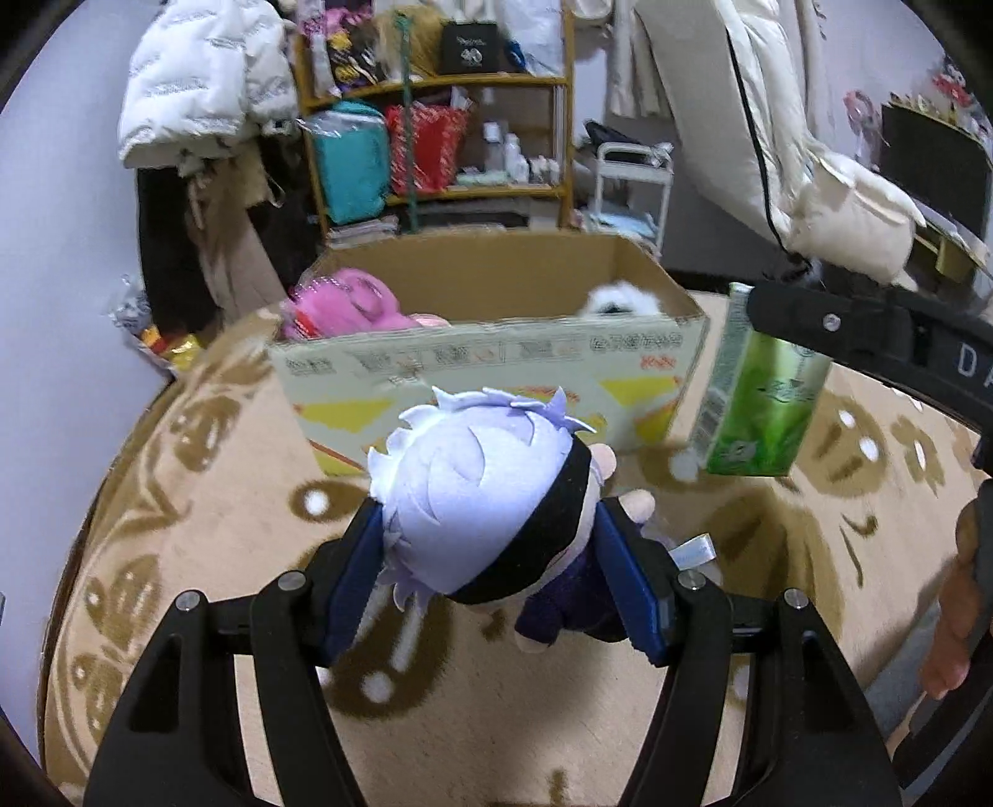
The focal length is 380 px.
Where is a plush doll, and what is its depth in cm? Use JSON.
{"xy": [491, 486], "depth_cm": 9.7}
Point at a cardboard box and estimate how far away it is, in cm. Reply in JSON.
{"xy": [622, 371], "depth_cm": 20.9}
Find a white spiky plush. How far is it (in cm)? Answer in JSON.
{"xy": [460, 480], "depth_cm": 9.8}
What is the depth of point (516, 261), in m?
0.302
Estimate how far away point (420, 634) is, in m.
0.181
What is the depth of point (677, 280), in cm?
135.6
